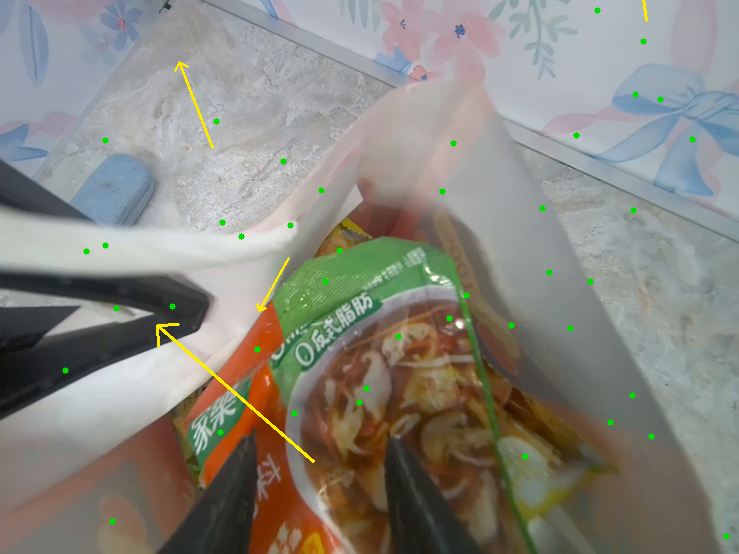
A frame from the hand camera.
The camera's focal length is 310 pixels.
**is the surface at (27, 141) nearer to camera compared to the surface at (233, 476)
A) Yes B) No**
B

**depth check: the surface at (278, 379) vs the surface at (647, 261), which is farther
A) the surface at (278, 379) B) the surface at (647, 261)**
B

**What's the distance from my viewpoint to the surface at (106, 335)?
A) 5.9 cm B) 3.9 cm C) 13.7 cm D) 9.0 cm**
D

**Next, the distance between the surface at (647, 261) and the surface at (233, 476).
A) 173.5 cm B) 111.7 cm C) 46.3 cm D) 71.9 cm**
C

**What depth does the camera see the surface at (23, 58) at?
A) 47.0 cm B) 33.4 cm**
B

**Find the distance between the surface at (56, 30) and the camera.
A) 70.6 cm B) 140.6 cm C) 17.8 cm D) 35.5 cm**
D

